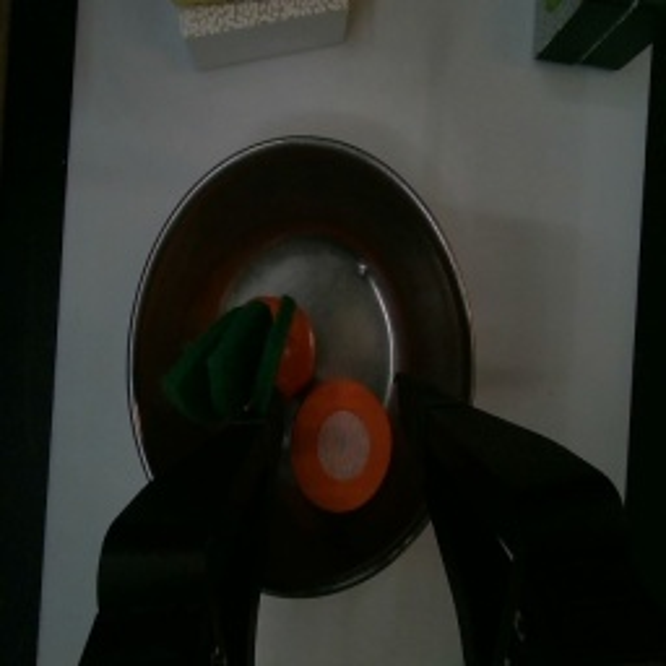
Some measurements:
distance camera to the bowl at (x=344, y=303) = 189mm
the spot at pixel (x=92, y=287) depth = 186mm
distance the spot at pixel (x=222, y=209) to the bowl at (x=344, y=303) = 63mm
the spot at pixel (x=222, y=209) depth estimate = 155mm
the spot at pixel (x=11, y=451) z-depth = 187mm
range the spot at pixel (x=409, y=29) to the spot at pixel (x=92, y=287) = 174mm
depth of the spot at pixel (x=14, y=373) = 186mm
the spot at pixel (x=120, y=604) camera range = 69mm
